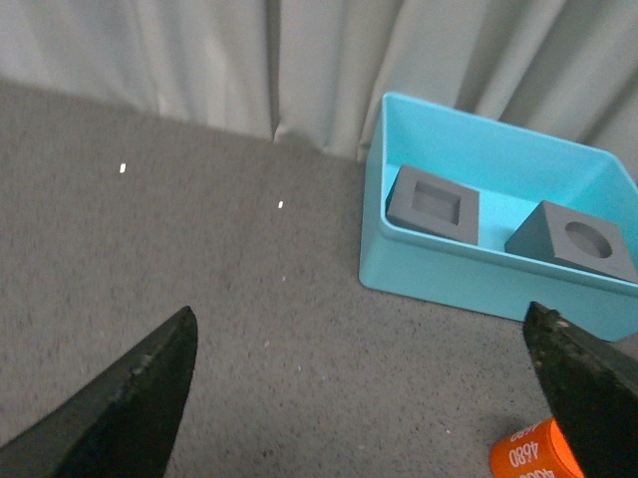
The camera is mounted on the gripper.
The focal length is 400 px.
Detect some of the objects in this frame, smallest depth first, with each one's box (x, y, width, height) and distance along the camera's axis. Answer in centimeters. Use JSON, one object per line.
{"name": "light blue plastic bin", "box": [360, 93, 278, 248], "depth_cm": 34.6}
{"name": "gray block", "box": [387, 164, 91, 81], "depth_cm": 40.6}
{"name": "gray block", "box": [504, 201, 134, 82], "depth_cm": 41.1}

